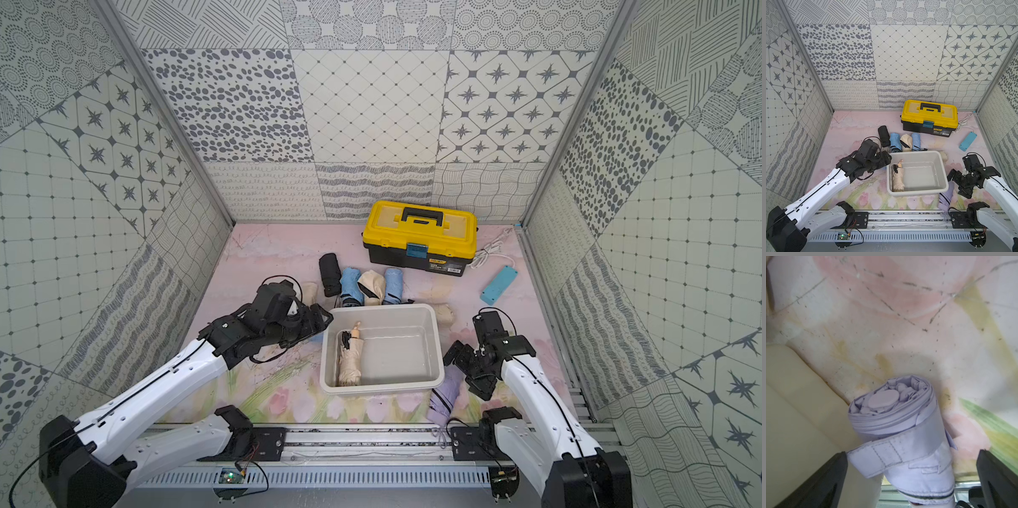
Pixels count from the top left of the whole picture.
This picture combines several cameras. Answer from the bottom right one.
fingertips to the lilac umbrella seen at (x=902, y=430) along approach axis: 0.7 centimetres
